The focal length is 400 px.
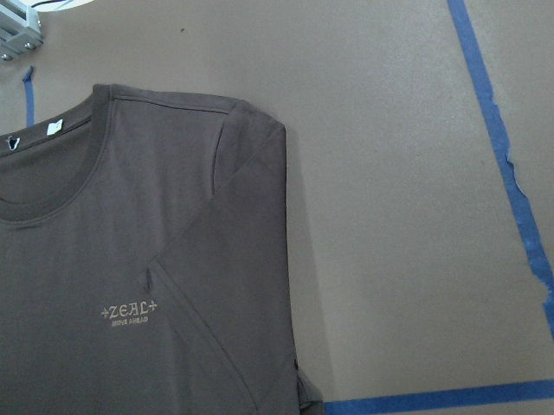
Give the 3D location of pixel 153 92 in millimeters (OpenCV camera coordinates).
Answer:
(-111, -102, 358)

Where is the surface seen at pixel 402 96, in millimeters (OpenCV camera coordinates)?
(88, -78, 283)

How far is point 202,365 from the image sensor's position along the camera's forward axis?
0.962 feet

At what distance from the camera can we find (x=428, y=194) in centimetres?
26.5

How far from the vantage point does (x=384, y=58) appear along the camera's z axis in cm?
29.3

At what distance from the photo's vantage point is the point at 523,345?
233 mm

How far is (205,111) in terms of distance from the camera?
0.334 m

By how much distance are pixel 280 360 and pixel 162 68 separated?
0.268m

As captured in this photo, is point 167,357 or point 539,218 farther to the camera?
point 167,357

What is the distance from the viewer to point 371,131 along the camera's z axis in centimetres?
28.6

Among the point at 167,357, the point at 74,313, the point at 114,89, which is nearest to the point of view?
the point at 167,357

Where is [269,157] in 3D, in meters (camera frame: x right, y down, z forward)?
(-0.006, -0.037, 0.305)

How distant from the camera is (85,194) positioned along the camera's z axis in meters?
0.361

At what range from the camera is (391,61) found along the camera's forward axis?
29.0 centimetres

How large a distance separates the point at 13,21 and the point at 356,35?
32.6 cm

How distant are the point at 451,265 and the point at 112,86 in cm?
32.5

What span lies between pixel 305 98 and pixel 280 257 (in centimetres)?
12.3

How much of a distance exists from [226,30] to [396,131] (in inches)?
6.87

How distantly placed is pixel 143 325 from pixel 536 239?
28.3 cm

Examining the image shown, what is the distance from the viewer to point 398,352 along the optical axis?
0.834 ft

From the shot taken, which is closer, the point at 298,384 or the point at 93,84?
the point at 298,384

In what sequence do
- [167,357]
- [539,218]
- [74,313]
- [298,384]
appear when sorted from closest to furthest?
[539,218], [298,384], [167,357], [74,313]

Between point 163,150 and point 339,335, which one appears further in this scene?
point 163,150
